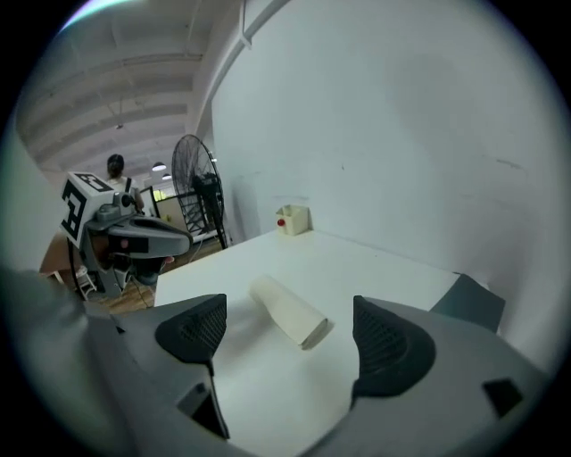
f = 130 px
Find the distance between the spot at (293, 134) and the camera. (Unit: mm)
529

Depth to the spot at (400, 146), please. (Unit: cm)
26.9

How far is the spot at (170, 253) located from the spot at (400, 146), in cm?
53.8

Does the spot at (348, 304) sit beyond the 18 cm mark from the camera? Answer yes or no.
yes

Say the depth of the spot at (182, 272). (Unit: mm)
383

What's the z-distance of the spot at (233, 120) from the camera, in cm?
92.3

